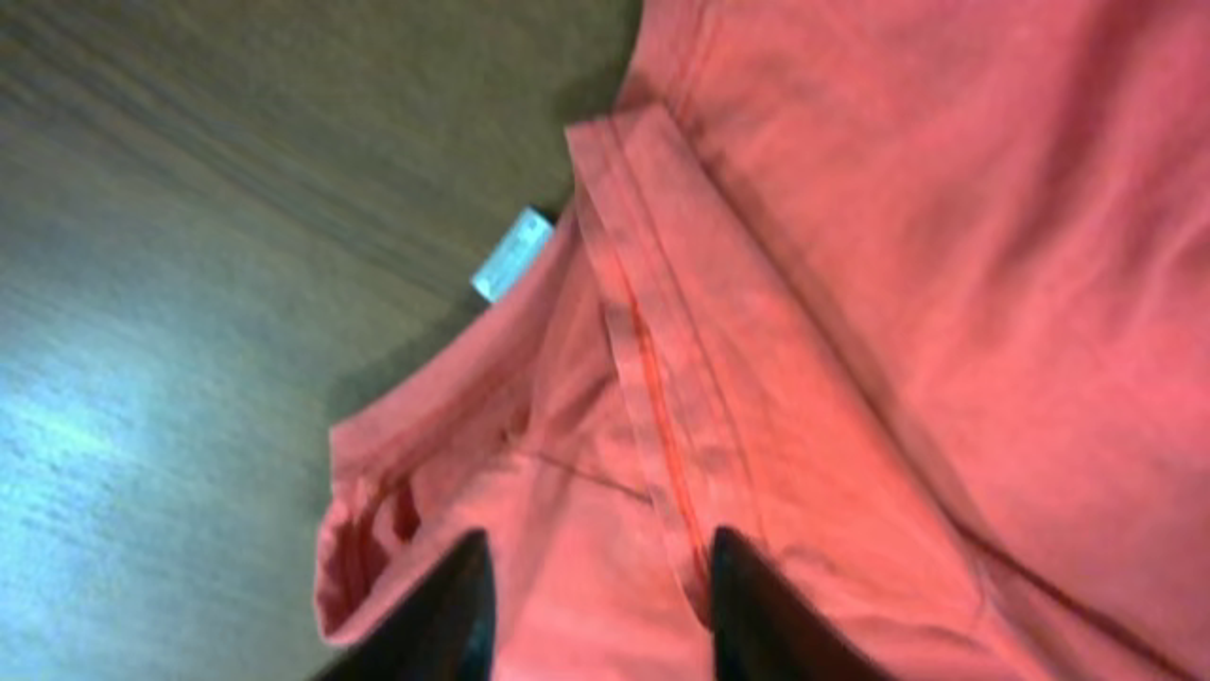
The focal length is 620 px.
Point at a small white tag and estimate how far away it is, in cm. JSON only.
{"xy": [509, 256], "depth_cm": 21.5}
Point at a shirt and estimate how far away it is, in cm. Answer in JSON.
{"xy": [908, 226], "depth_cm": 22.1}
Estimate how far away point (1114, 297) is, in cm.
22.8
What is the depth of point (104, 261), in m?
0.21
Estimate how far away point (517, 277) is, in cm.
21.3
